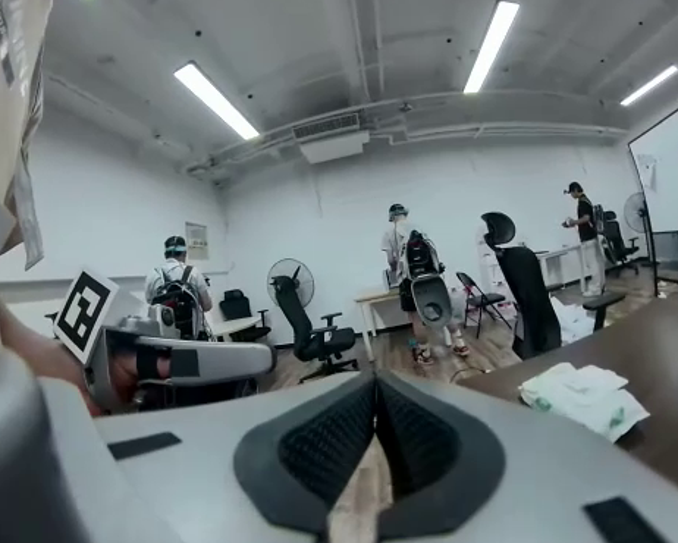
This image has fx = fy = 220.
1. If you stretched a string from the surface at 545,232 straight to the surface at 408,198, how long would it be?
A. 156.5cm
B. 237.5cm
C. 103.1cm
B
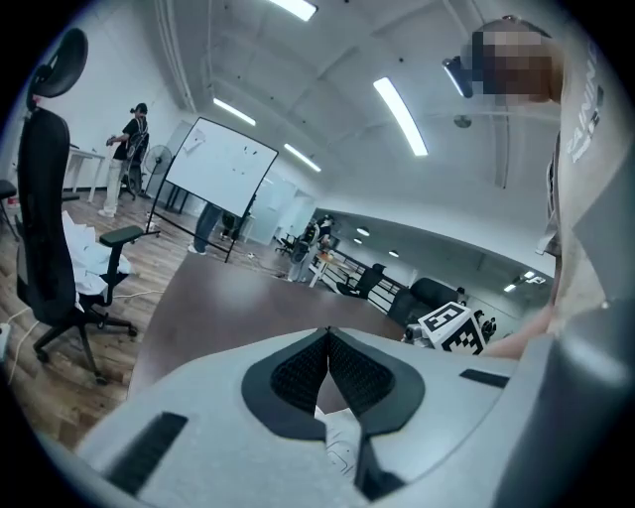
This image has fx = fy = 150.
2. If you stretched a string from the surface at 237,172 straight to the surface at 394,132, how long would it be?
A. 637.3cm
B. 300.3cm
B
